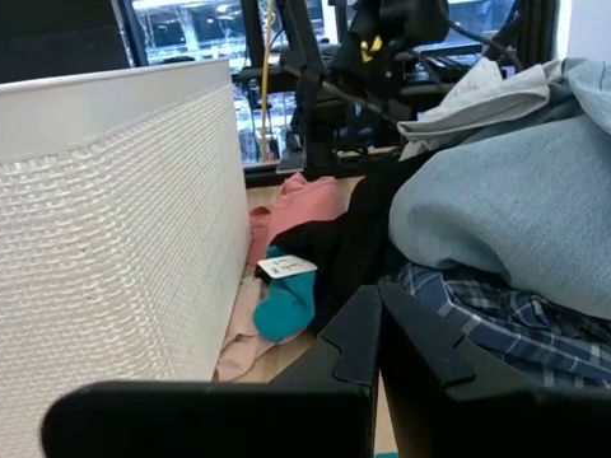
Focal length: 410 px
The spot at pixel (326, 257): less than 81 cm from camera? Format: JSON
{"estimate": true}

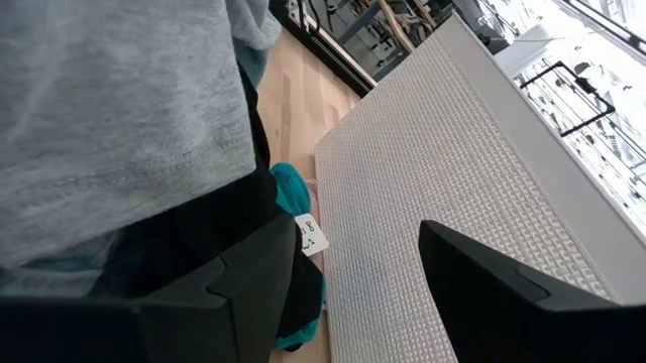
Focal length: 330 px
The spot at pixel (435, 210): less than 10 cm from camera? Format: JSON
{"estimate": false}

